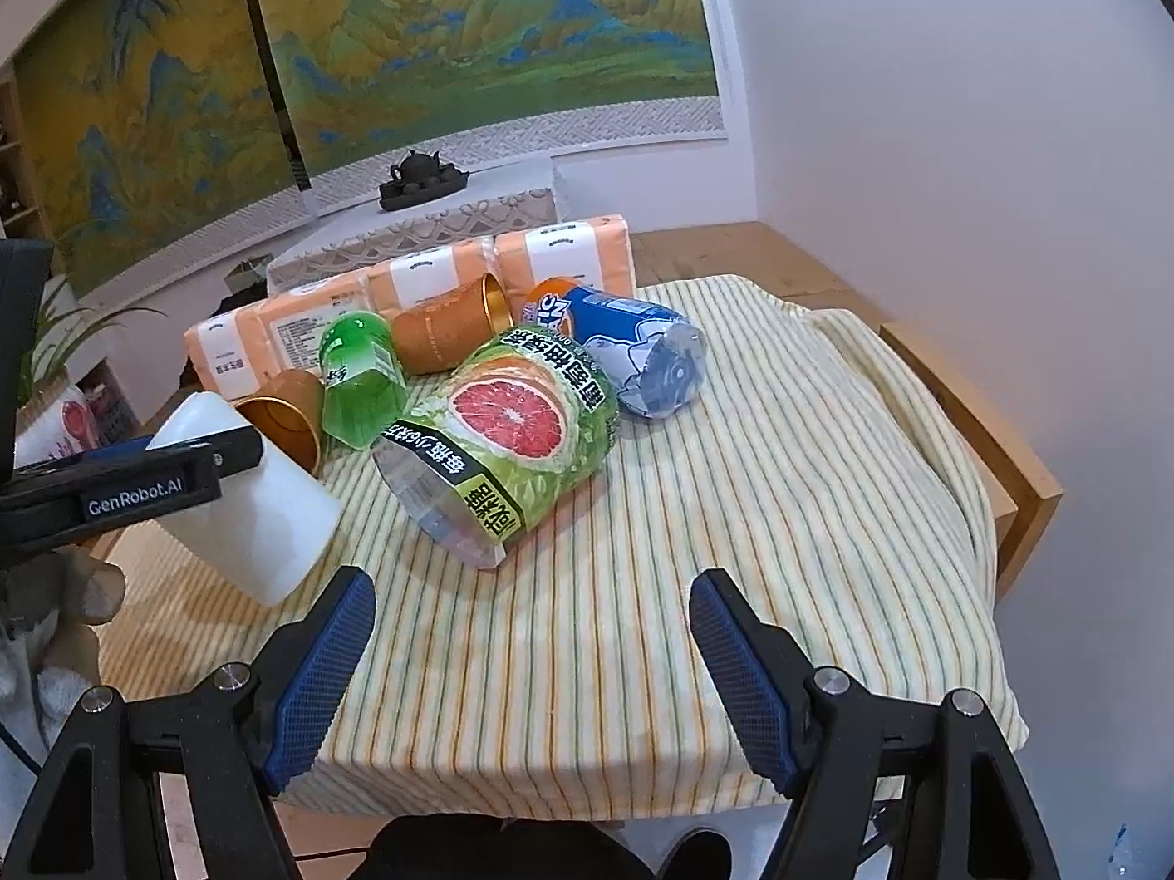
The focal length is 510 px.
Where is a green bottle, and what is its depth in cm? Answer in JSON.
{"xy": [358, 381], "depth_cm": 32.4}
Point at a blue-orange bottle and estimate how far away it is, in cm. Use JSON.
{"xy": [628, 344], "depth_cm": 28.5}
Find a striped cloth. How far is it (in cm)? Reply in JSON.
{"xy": [695, 527], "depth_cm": 24.0}
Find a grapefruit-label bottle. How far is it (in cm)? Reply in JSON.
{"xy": [503, 435], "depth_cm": 21.3}
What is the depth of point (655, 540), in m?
0.24
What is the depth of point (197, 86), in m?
1.29
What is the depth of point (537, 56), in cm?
135.0
